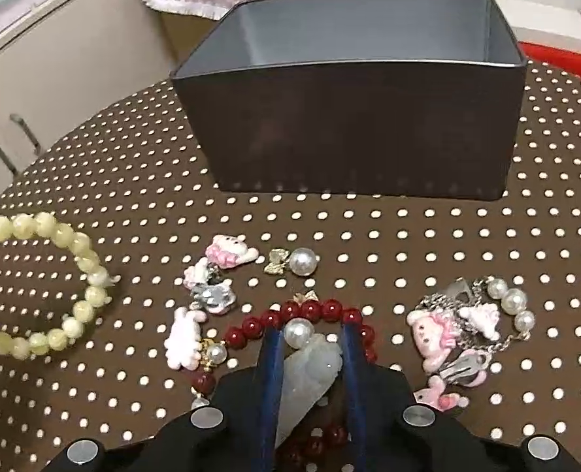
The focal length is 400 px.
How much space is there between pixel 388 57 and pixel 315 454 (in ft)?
0.689

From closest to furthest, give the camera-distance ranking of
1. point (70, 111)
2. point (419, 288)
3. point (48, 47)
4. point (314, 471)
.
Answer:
1. point (314, 471)
2. point (419, 288)
3. point (48, 47)
4. point (70, 111)

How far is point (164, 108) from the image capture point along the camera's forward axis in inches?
11.25

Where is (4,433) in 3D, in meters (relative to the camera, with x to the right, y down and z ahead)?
(-0.139, 0.093, 0.141)

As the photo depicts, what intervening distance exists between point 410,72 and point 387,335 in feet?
0.312

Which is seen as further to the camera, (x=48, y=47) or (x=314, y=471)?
(x=48, y=47)

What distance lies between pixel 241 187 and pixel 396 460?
16.0cm

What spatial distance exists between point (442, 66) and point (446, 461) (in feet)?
0.397

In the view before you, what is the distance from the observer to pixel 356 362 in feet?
0.325

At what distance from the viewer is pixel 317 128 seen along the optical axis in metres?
0.162

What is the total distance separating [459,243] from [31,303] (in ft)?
0.717

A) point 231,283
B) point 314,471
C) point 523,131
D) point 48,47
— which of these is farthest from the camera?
point 48,47

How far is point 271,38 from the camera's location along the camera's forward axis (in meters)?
0.225

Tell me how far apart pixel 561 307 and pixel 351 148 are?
10.8 cm

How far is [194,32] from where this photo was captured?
0.887 meters

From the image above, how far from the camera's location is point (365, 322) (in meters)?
0.147

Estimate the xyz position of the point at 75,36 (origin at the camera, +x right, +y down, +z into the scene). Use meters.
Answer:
(-0.454, -0.420, 0.690)

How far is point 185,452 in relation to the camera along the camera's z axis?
68 mm

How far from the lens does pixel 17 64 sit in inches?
23.11

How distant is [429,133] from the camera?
14.9 cm

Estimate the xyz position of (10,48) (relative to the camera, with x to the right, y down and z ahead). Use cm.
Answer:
(-52.6, -35.2, 56.2)

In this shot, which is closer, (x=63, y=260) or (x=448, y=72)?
(x=448, y=72)

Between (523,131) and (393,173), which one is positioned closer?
(393,173)
